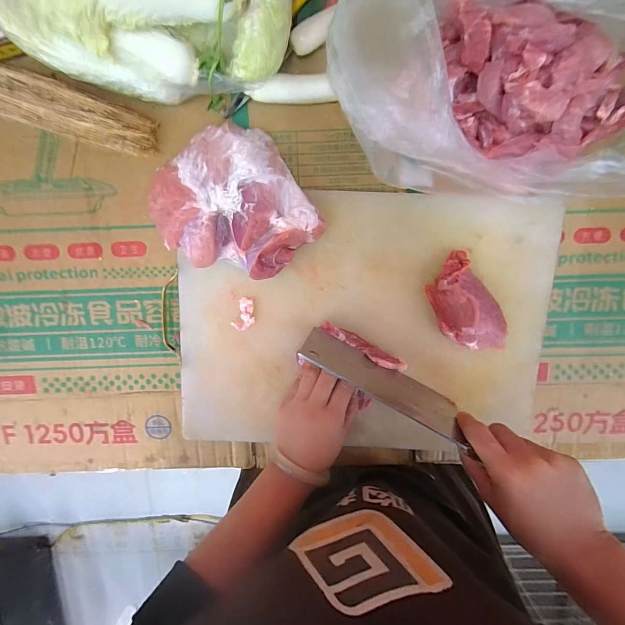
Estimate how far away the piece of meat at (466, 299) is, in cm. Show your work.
Edge pixels: (446, 256), (502, 347)
Physical size ≈ 11.9 cm
Apparent size = √((502 − 446)² + (347 − 256)²) = 107 px
Focal length ≈ 340 px
Distance from the camera = focal length × physical size ÷ apparent size = 340 × 11.9 ÷ 107 = 37.8 cm
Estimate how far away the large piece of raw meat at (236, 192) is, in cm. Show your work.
Edge pixels: (191, 139), (279, 272)
Physical size ≈ 17.1 cm
Apparent size = √((279 − 191)² + (272 − 139)²) = 159 px
Distance from the camera = focal length × physical size ÷ apparent size = 340 × 17.1 ÷ 159 = 36.6 cm
